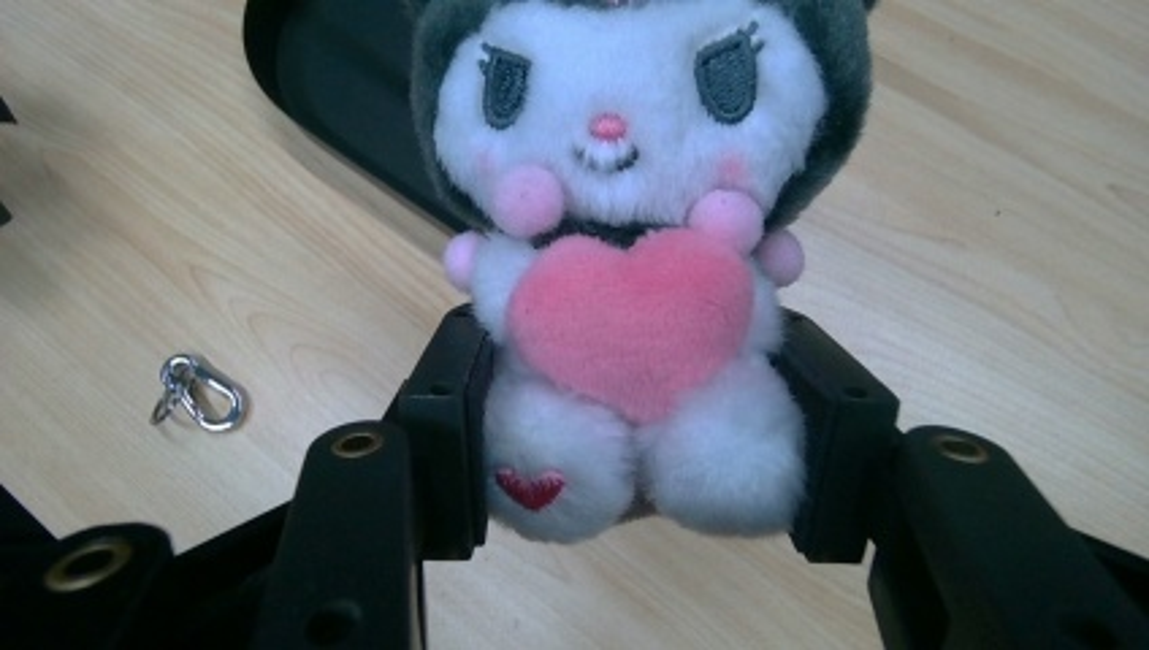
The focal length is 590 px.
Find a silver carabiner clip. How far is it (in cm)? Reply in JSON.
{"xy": [188, 377], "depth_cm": 29.3}
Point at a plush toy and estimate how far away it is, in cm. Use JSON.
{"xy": [640, 125], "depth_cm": 6.9}
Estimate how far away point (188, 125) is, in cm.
33.1
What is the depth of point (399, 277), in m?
0.297
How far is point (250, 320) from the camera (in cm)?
30.0
